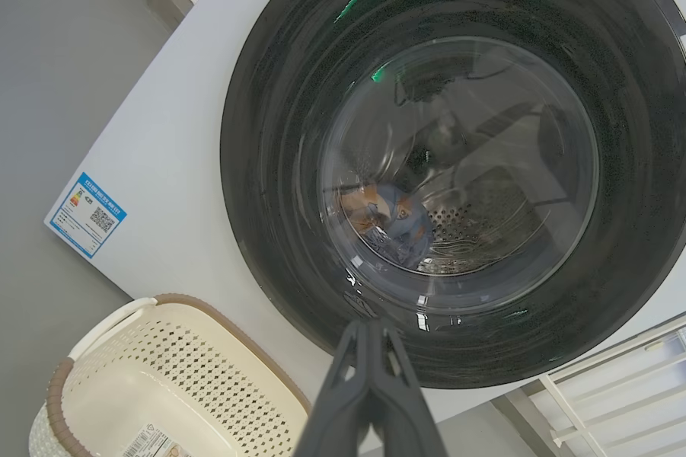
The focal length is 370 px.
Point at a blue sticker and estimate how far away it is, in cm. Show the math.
Pixel: (88, 216)
Edges: (64, 197), (110, 234)
Span in pixels = √((110 − 64)² + (234 − 197)²) = 59 px
Real span ≈ 7.1 cm
Depth = focal length × real span / span in pixels = 370 × 7.1 / 59 = 44.5 cm
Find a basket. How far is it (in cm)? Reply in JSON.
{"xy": [173, 414], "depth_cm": 48.8}
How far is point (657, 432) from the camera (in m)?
1.273
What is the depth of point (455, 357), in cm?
44.1
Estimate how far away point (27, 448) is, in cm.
35.1
